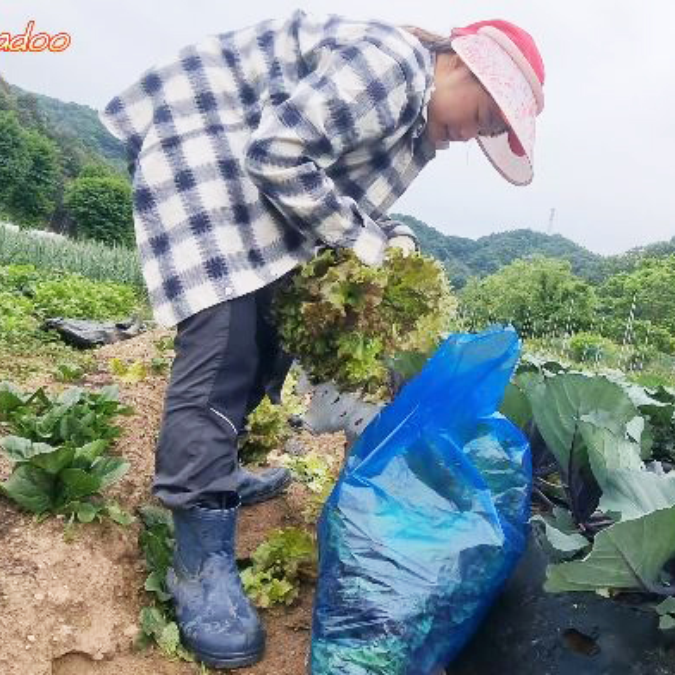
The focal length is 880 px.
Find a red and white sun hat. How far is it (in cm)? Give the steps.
Pixel: (507, 88)
Edges: (493, 19), (526, 183)
Size in the image = √((526 − 493)² + (183 − 19)²) = 167 px
Actual size ≈ 35.2 cm
Distance from the camera = focal length × actual size / size in the image = 880 × 35.2 / 167 = 185.5 cm
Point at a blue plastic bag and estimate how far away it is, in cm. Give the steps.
Pixel: (424, 519)
Edges: (362, 674), (496, 329)
Size in the image = √((496 − 362)² + (674 − 329)²) = 370 px
Actual size ≈ 62.0 cm
Distance from the camera = focal length × actual size / size in the image = 880 × 62.0 / 370 = 147.5 cm
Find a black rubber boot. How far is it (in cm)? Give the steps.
Pixel: (212, 589)
Edges: (193, 507), (229, 667)
Size in the image = √((229 − 193)² + (667 − 507)²) = 164 px
Actual size ≈ 31.4 cm
Distance from the camera = focal length × actual size / size in the image = 880 × 31.4 / 164 = 168.5 cm
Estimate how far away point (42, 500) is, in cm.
179.7
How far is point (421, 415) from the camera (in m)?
1.506
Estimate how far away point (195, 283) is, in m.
1.715
